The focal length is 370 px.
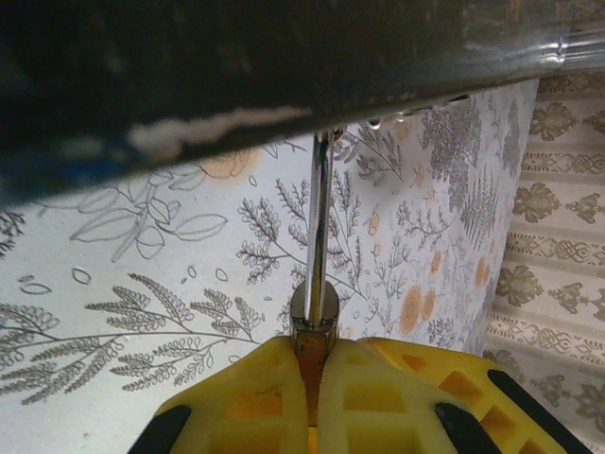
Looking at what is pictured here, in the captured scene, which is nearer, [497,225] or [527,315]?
[497,225]

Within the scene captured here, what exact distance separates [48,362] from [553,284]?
0.663 meters

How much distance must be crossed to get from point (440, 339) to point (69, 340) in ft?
1.155

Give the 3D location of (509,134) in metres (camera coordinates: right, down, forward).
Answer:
(0.267, -0.121, 0.477)

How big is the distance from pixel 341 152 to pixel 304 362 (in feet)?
0.407

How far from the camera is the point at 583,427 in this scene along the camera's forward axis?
517 mm

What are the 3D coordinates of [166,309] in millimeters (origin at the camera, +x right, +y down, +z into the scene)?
(-45, 27, 119)

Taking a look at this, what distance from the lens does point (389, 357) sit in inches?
4.02

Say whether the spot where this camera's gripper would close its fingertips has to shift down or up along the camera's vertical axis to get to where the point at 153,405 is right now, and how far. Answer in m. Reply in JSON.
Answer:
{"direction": "down", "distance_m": 0.024}

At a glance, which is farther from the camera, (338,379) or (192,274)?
(192,274)

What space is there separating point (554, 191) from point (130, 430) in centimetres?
67.9

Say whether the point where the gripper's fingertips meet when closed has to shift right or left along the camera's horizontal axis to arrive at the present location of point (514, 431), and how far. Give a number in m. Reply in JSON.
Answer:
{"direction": "right", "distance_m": 0.053}

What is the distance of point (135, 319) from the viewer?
11.1cm

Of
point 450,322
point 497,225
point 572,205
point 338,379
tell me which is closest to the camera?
point 338,379

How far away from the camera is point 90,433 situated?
0.106 meters

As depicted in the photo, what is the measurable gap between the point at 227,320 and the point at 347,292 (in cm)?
8.7

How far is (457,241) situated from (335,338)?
0.311 metres

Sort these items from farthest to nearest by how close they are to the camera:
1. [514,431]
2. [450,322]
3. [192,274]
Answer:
1. [450,322]
2. [192,274]
3. [514,431]

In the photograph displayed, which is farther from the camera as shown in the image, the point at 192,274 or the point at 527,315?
the point at 527,315

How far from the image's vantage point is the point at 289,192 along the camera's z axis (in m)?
0.157

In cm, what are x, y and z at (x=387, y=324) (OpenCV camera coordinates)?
(5.7, 6.9, 26.0)

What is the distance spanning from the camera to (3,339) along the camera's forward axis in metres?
0.086

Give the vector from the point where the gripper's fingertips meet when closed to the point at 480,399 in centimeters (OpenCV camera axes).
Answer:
(4.6, 1.3, 0.7)

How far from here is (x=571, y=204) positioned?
579 millimetres

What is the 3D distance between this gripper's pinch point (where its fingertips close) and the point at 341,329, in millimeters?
121

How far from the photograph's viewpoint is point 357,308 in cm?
22.3

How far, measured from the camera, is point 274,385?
7.1 cm
